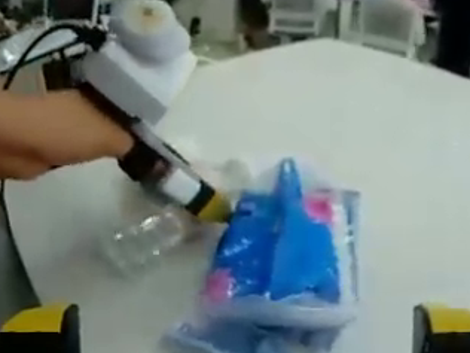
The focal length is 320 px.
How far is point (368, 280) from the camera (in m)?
0.26
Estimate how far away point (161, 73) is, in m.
0.20
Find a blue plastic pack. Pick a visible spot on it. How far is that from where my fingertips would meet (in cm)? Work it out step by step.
Where the fingertips would meet: at (268, 301), depth ~ 12.8 cm
Blue plastic pack: at (284, 259), depth ~ 20.3 cm
Ahead = object depth - fingertip depth = 20.3 - 12.8 = 7.5 cm
Right of the fingertips ~ 1.7 cm
Down from the fingertips ~ 0.3 cm
Straight-line distance = sqrt(ahead**2 + right**2 + down**2) = sqrt(7.5**2 + 1.7**2 + 0.3**2) = 7.7 cm
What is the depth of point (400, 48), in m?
2.14
